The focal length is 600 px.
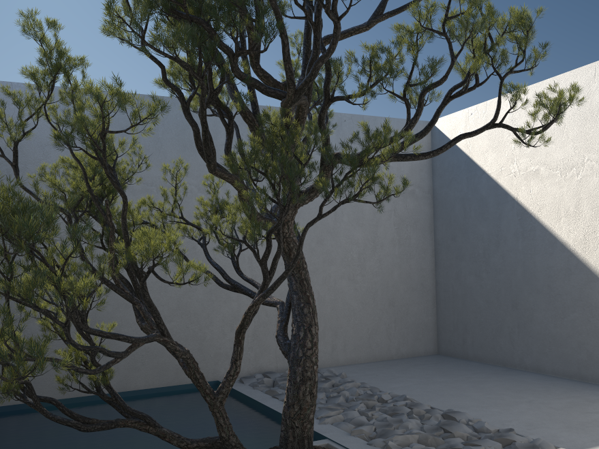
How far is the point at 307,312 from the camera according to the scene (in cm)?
308

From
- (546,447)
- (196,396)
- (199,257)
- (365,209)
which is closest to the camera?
(546,447)

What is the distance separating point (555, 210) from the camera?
5.52 meters

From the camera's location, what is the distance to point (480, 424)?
12.5 feet

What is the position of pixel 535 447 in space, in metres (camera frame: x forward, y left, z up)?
(3.33, -1.35, -1.27)

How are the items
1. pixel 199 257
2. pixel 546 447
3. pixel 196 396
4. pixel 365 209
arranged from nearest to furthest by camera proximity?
1. pixel 546 447
2. pixel 196 396
3. pixel 199 257
4. pixel 365 209

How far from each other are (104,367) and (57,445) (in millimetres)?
2338

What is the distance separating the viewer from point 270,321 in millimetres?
6139

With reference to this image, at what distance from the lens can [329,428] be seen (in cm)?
398

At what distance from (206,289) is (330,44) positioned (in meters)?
4.09

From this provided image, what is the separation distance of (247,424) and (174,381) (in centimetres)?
155

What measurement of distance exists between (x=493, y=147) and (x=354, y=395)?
3.01 m

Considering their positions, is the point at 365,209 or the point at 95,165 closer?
the point at 95,165

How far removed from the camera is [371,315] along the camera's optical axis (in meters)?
6.66

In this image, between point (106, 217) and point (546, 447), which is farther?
point (546, 447)

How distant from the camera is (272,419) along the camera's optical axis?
447 cm

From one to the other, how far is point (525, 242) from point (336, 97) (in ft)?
12.5

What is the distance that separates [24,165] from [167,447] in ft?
9.37

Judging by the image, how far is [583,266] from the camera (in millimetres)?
5223

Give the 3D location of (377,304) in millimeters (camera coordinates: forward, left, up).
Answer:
(6701, -871, -893)

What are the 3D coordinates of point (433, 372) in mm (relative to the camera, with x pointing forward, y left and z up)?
(5879, -1327, -1467)

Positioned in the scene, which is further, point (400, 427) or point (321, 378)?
point (321, 378)

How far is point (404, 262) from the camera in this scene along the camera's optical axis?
6.90 m
